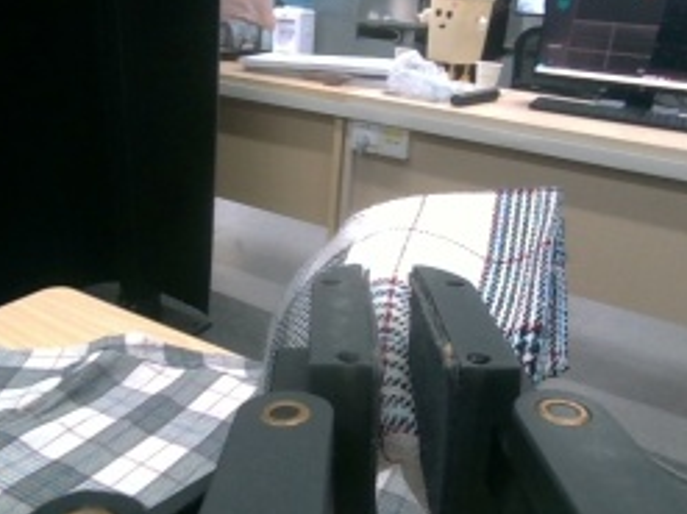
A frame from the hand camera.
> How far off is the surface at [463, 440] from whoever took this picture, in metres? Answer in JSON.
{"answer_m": 0.076}
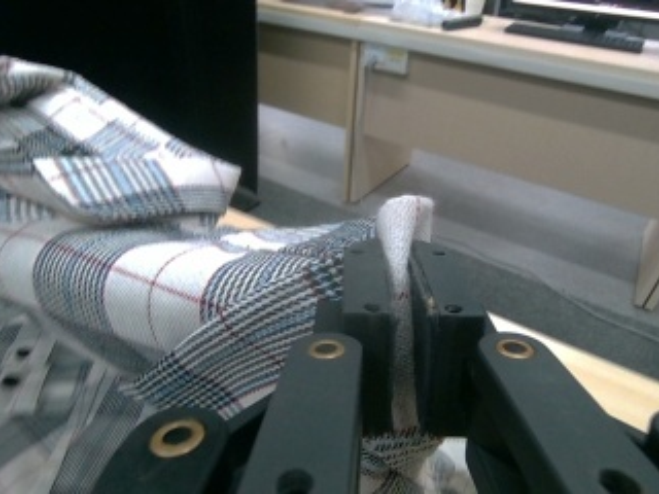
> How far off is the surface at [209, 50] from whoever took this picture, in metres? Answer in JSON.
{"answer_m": 1.494}
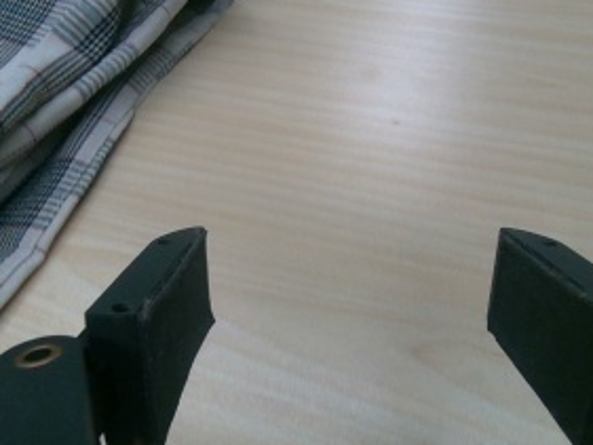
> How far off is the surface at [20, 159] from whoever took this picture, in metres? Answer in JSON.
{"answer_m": 0.206}
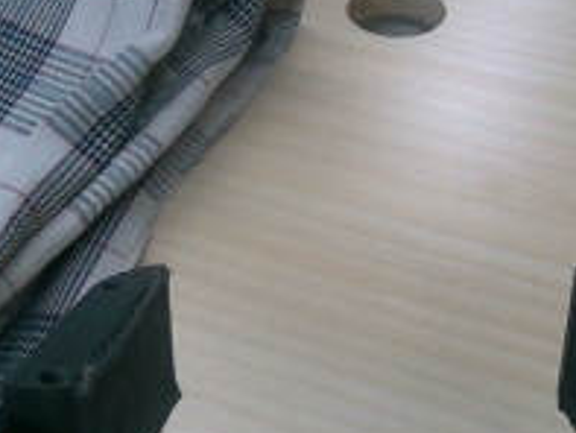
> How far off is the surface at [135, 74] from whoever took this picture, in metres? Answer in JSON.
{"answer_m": 0.214}
